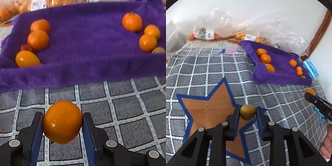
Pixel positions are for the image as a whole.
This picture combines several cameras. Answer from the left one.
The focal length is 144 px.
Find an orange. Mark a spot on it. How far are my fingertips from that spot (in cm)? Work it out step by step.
Where the fingertips would meet: pixel (64, 120), depth ~ 12.9 cm
Orange: pixel (62, 122), depth ~ 10.2 cm
Forward = object depth - fingertip depth = 10.2 - 12.9 = -2.7 cm
Right of the fingertips ~ -0.1 cm
Down from the fingertips ~ -0.6 cm
Total distance = sqrt(forward**2 + right**2 + down**2) = sqrt((-2.7)**2 + (-0.1)**2 + (-0.6)**2) = 2.8 cm
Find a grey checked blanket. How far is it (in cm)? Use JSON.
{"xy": [141, 107], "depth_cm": 16.7}
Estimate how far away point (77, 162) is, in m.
0.14
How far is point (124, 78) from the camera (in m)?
0.20
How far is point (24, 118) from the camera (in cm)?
18.2
